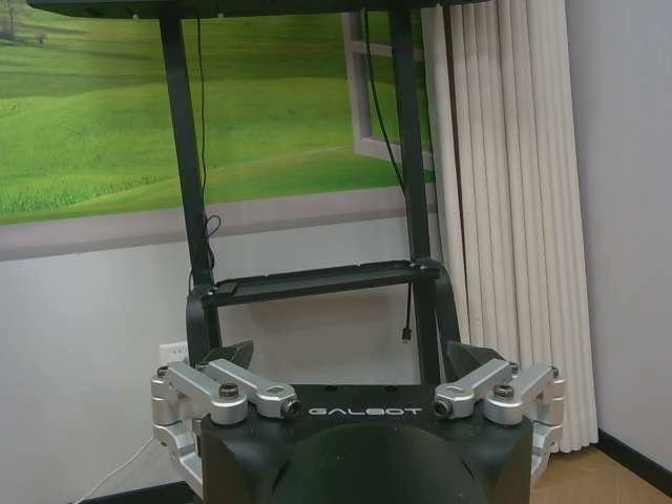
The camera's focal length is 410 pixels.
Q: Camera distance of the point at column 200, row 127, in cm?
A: 100.8 cm.
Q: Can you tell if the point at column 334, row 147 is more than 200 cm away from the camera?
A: No.
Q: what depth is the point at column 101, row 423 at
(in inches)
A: 40.7 in.
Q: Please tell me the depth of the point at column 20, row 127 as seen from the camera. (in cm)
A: 94.6 cm.
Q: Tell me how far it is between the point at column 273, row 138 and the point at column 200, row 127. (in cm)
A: 18.1 cm.
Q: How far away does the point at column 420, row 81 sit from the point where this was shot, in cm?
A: 108.1 cm.
